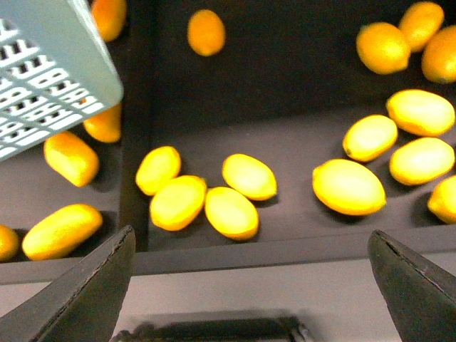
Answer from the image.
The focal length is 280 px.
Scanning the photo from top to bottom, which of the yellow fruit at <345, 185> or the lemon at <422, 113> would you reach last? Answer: the yellow fruit
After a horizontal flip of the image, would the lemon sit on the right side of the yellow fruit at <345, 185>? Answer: no
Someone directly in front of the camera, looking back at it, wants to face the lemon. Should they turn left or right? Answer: left
